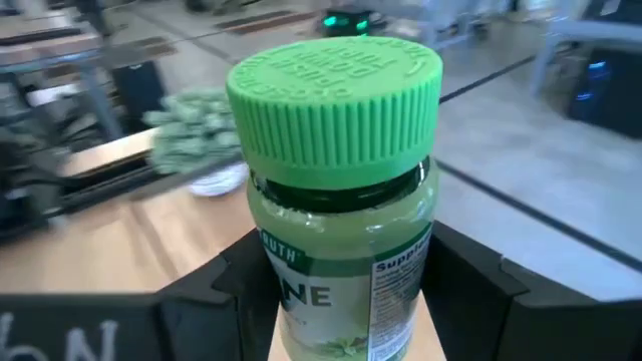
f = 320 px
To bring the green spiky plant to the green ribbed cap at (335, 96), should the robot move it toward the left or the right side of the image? right
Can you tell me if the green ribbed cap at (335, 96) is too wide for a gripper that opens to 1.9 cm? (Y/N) Y
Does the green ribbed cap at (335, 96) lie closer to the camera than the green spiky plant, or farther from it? closer
